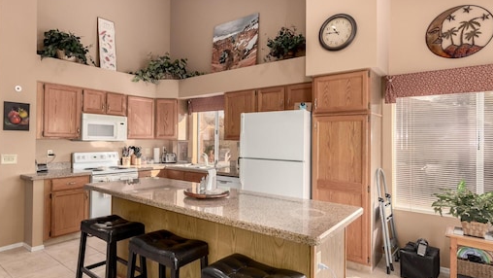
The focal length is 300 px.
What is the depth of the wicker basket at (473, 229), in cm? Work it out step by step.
Edges: (461, 227), (488, 231)
Real span ≈ 25.3 cm
Span in the image = √((488 - 461)² + (231 - 227)²) = 27 px
Depth = focal length × real span / span in the image = 300 × 25.3 / 27 = 281.1 cm
